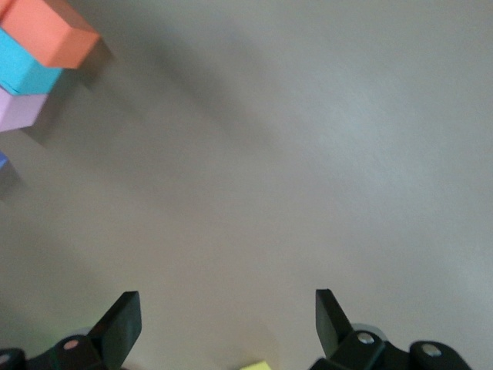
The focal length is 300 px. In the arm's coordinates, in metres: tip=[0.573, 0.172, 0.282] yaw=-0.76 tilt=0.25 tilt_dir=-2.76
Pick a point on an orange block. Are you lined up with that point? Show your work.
Orange block: pixel (48, 27)
Where the gripper would land: (259, 161)
Error right in the image ~ -0.239 m
Error up in the image ~ 0.172 m
Image right, in the arm's axes = (cos(yaw), sin(yaw)) = (cos(-0.76), sin(-0.76)) = (0.725, -0.689)
Image up, in the arm's axes = (-sin(yaw), cos(yaw)) = (0.689, 0.725)
Move = error right * image right + error up * image up = -0.239 * (0.725, -0.689) + 0.172 * (0.689, 0.725) = (-0.055, 0.289) m
Target = tip + move = (0.573, 0.172) + (-0.055, 0.289) = (0.518, 0.461) m
Distance to move = sqrt((-0.055)**2 + 0.289**2) = 0.294 m
Lined up (within 0.02 m)? 0.294 >= 0.02, so no
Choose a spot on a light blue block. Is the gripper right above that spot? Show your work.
Light blue block: pixel (23, 76)
Where the gripper would land: (259, 161)
Error right in the image ~ -0.287 m
Error up in the image ~ 0.119 m
Image right, in the arm's axes = (cos(yaw), sin(yaw)) = (cos(-0.76), sin(-0.76)) = (0.725, -0.689)
Image up, in the arm's axes = (-sin(yaw), cos(yaw)) = (0.689, 0.725)
Move = error right * image right + error up * image up = -0.287 * (0.725, -0.689) + 0.119 * (0.689, 0.725) = (-0.126, 0.284) m
Target = tip + move = (0.573, 0.172) + (-0.126, 0.284) = (0.447, 0.456) m
Distance to move = sqrt((-0.126)**2 + 0.284**2) = 0.311 m
Lined up (within 0.02 m)? 0.311 >= 0.02, so no
